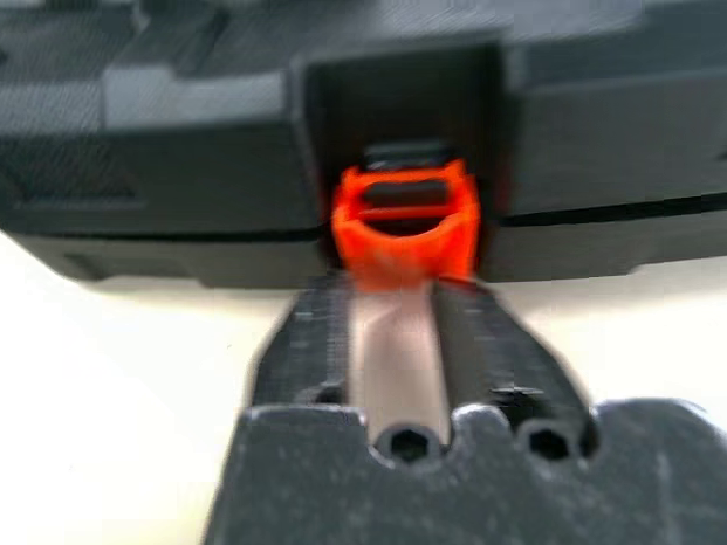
> Between point (549, 386) and point (167, 443), which is at greater depth?
point (167, 443)
> closer one? point (647, 274) / point (685, 80)
point (685, 80)
> The latch at (406, 225) is how far from the camera?
about 94 mm
> What is the depth value of point (595, 112)?
about 78 mm
